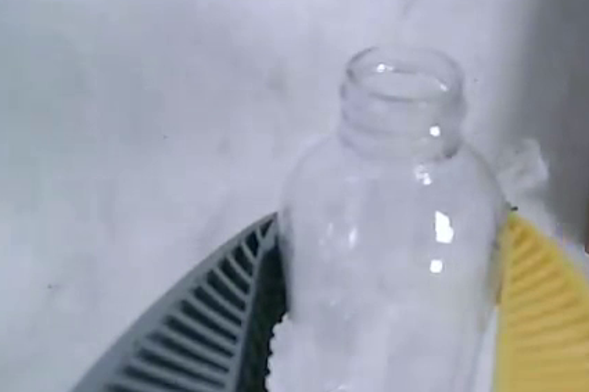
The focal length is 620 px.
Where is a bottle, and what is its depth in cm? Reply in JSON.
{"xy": [370, 304], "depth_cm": 11.5}
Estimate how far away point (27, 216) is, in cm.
18.8
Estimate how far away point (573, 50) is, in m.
0.202
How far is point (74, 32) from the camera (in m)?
0.193
